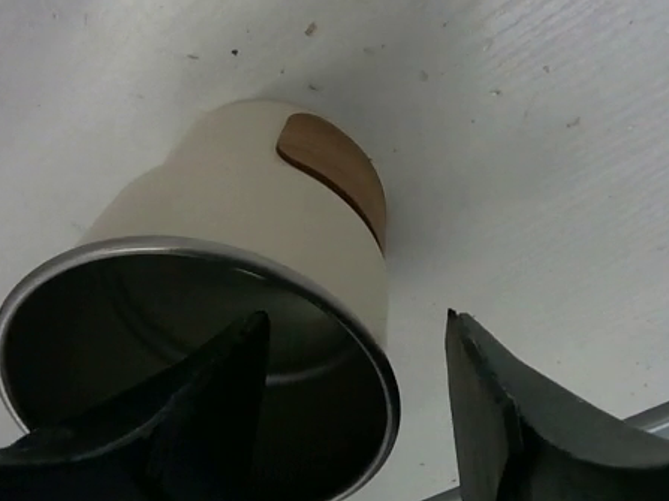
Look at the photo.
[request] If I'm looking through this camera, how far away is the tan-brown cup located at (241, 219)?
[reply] That's 4.2 in.
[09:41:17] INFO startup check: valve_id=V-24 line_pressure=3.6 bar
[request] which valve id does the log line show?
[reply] the log line shows valve id V-24.
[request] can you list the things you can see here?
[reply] a cream and brown cup with a metal rim, two dark gripper fingers, a pale surface with small specks, and part of a grey edge at the lower right.
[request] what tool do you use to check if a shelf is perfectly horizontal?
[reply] a spirit level
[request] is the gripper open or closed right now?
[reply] it's open
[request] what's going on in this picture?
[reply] a close-up from a gripper camera shows two dark fingers around the rim of a cream cup with a metal edge and a brown patch, on a pale, speckled surface.
